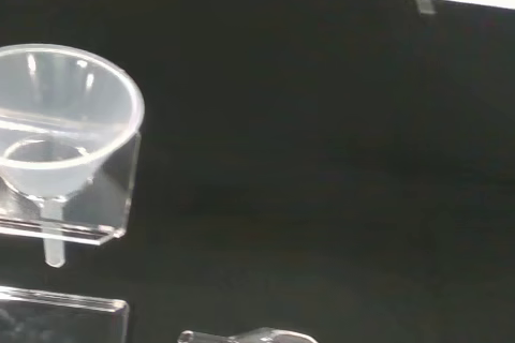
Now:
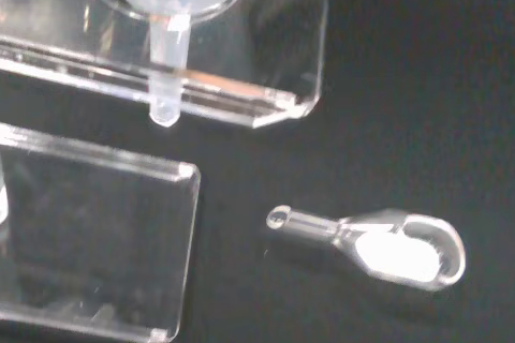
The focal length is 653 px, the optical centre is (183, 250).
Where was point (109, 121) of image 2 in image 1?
[65, 276]
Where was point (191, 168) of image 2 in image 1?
[122, 303]
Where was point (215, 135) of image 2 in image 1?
[140, 280]
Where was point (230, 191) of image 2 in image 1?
[151, 316]
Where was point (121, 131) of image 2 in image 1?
[74, 282]
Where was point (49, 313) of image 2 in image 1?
out of view
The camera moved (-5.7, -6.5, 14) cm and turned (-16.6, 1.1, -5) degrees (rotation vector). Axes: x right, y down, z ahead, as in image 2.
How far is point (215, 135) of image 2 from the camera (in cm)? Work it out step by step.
Same point in image 1: (140, 280)
Lens distortion: small
With the camera's turn undone = (140, 280) rotated by (16.6, -1.1, 5) degrees = (132, 83)
Shift in x = 132 − 215 = -83 px
Pixels from centre = 132 − 183 = -51 px
Depth = (focal length × move right − pixels from centre × move ahead) ÷ shift = (653 × (-5.7) − (-51) × 14) ÷ (-83) = (-3722.1 − (-714)) ÷ (-83) = -3008.1 ÷ (-83) = 36.2 cm
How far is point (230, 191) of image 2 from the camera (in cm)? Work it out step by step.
Same point in image 1: (151, 316)
Lens distortion: small
With the camera's turn undone = (151, 316) rotated by (16.6, -1.1, 5) degrees = (140, 122)
Shift in x = 140 − 230 = -90 px
Pixels from centre = 140 − 183 = -43 px
Depth = (focal length × move right − pixels from centre × move ahead) ÷ shift = (653 × (-5.7) − (-43) × 14) ÷ (-90) = (-3722.1 − (-602)) ÷ (-90) = -3120.1 ÷ (-90) = 34.7 cm
